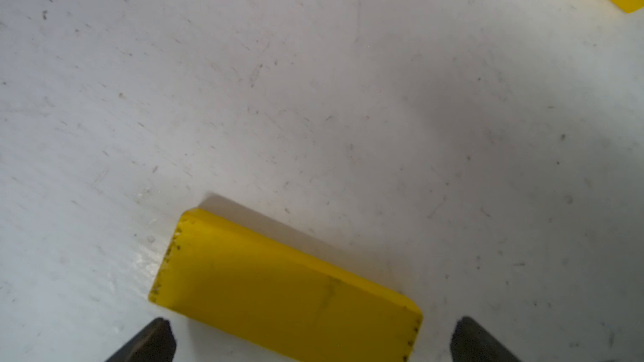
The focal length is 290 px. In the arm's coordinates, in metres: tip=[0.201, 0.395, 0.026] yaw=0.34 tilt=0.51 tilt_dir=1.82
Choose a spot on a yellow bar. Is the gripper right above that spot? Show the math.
Yellow bar: pixel (286, 301)
Going straight down, the gripper lands at: (314, 332)
Error right in the picture ≈ -0.009 m
Error up in the picture ≈ 0.010 m
Picture right, in the arm's axes = (cos(yaw), sin(yaw)) = (cos(0.34), sin(0.34)) = (0.943, 0.333)
Picture up, in the arm's axes = (-sin(yaw), cos(yaw)) = (-0.333, 0.943)
Move = error right × picture right + error up × picture up = -0.009 × (0.943, 0.333) + 0.010 × (-0.333, 0.943) = (-0.012, 0.006) m
Goal = tip + move = (0.201, 0.395) + (-0.012, 0.006) = (0.189, 0.401) m
Length of the move = √((-0.012)² + 0.006²) = 0.013 m
Lined up (within 0.02 m)? 0.013 < 0.02, so yes
